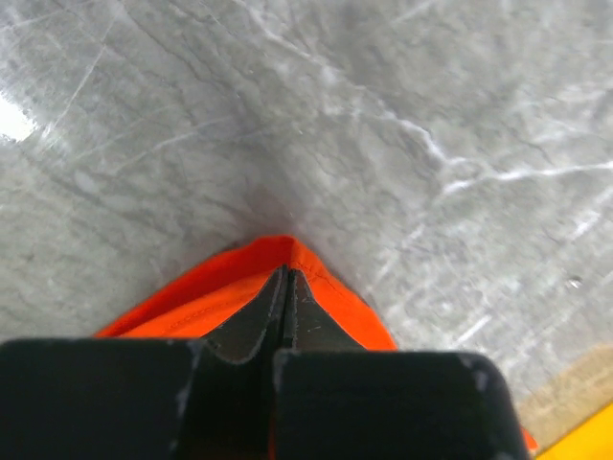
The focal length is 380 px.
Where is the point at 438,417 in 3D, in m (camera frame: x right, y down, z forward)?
(0.011, 0.015, 0.030)

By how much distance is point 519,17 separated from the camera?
0.553ft

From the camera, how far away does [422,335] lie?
0.899 feet

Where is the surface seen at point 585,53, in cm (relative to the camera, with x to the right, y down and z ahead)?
(14.6, -9.3, 19.3)

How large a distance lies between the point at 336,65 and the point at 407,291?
14.9cm

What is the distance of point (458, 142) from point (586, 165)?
114 mm

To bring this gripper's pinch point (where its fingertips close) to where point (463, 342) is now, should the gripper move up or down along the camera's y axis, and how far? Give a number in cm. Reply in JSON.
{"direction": "down", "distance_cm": 7.1}

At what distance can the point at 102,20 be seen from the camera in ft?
0.38

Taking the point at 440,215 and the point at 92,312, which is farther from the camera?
the point at 440,215

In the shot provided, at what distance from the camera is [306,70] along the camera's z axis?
147mm

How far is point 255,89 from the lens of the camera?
144 millimetres

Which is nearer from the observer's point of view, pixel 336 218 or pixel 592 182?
pixel 336 218

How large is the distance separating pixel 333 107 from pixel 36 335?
0.537ft

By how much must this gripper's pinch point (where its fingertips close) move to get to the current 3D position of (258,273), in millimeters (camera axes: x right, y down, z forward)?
(-18, 3, 41)

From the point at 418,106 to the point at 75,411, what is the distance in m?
0.18

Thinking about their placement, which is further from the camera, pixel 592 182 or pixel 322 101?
pixel 592 182

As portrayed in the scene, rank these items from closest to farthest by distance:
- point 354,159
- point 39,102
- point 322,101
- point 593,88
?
point 39,102
point 322,101
point 354,159
point 593,88

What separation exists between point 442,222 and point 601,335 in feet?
1.07

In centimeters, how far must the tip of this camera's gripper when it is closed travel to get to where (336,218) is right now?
5.2

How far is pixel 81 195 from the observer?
0.14m

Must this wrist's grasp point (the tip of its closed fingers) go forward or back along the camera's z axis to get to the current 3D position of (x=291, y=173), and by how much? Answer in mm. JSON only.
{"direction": "forward", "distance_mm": 19}

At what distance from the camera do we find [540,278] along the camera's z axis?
0.962 ft

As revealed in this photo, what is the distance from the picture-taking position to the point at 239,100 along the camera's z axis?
14.4 cm

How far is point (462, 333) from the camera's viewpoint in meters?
0.29

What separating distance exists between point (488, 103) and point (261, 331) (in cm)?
16.9

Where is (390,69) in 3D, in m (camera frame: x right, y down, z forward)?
(0.036, -0.070, 0.159)

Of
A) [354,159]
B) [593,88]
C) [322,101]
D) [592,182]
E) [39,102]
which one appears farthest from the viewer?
[592,182]
